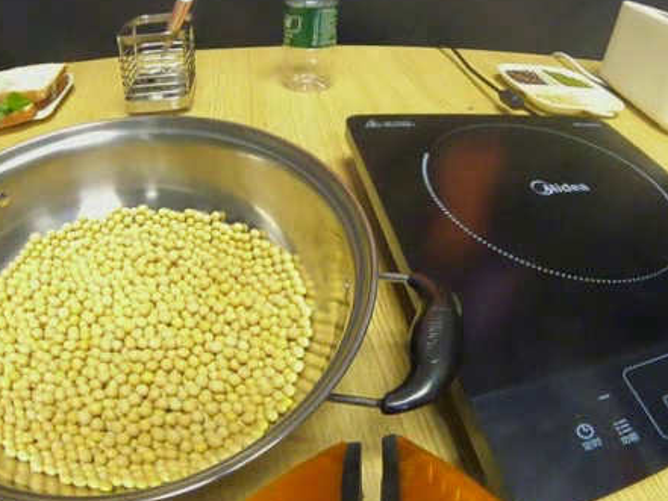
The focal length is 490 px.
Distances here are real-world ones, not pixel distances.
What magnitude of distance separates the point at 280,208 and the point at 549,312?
17.1cm

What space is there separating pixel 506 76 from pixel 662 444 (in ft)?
1.82

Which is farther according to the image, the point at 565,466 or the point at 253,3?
the point at 253,3

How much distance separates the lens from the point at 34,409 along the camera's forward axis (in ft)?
0.63

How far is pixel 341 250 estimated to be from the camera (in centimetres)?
24.1

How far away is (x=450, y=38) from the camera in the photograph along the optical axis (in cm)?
75.4

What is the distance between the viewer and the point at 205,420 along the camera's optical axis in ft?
0.67

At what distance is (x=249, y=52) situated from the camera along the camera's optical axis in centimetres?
66.6

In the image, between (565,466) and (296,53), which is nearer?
(565,466)

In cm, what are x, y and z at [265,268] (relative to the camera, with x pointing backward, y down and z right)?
(-28.2, 1.2, -4.0)

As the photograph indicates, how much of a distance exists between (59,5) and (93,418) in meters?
0.77

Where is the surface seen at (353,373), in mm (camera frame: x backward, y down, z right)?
(-241, 71, 9)

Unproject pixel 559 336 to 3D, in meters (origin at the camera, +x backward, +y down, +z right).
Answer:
(-0.210, 0.048, 0.106)

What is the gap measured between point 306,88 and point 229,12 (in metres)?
0.30

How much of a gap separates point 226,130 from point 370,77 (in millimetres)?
342

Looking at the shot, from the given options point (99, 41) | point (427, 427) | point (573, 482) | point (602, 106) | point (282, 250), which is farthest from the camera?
point (99, 41)

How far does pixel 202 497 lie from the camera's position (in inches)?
7.14

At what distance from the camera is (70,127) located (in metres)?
0.30

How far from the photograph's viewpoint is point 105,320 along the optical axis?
0.802ft

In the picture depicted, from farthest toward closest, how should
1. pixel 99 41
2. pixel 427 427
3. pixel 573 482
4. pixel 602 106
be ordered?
pixel 99 41
pixel 602 106
pixel 427 427
pixel 573 482

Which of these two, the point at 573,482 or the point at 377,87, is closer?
the point at 573,482

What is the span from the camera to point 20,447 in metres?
0.17

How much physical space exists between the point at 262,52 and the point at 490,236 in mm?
553
